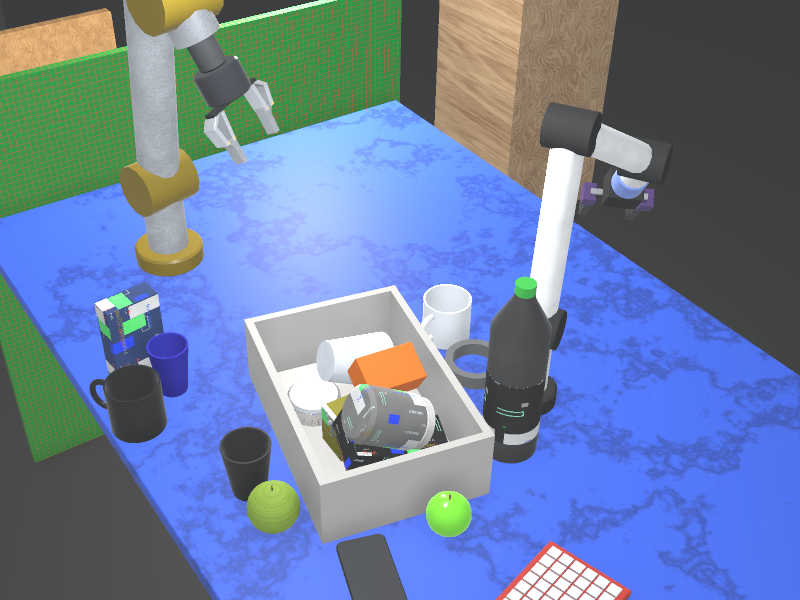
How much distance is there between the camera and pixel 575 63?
10.185 ft

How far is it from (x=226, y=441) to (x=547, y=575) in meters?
0.490

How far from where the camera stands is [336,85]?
2.424 metres

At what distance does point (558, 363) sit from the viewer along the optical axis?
1.783 m

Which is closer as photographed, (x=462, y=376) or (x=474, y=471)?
(x=474, y=471)

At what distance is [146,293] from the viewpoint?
164.9 centimetres

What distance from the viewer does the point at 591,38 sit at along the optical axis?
308.8 centimetres

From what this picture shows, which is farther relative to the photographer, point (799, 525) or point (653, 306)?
point (653, 306)

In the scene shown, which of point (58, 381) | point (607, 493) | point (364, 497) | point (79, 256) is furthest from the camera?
point (58, 381)

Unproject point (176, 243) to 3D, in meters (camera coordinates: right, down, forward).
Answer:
(-0.418, -0.106, 1.952)

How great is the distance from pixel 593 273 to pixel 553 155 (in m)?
0.581

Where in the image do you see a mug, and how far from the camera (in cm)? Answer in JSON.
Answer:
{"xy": [445, 323], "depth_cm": 177.2}

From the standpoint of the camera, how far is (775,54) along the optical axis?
441.2cm

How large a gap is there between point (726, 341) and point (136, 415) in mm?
1012

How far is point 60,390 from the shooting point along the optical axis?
242.0 centimetres

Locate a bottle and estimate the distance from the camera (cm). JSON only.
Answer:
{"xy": [517, 373], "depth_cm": 148.5}

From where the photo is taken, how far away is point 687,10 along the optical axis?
4778 mm

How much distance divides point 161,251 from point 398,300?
0.511 m

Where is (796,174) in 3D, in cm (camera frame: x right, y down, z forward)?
(137.6, -43.5, 362.3)
